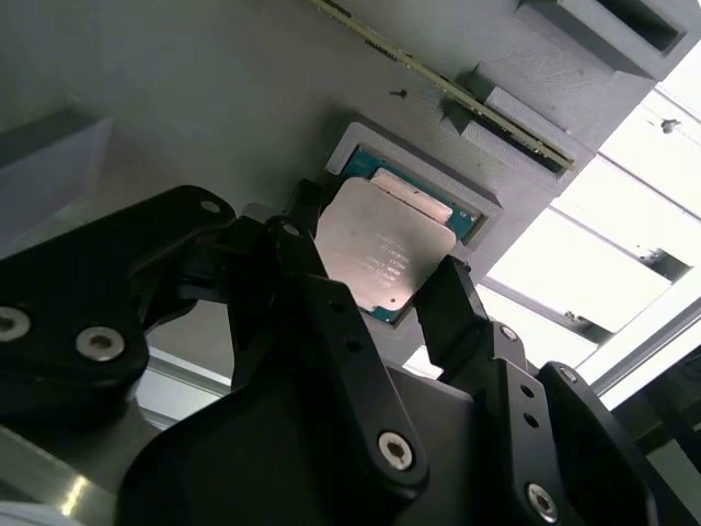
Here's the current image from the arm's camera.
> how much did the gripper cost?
there's no way to tell its price from the photo.
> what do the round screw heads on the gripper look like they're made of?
they look like they're made of shiny silver metal.
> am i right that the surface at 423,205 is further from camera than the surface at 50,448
yep
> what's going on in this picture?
a black robotic gripper is reaching toward a square processor chip sitting in a grey fixture, with a thin circuit board strip held in a slot nearby.
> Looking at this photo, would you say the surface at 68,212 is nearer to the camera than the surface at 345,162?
nope
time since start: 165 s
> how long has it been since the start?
it's been 165 seconds since the start.
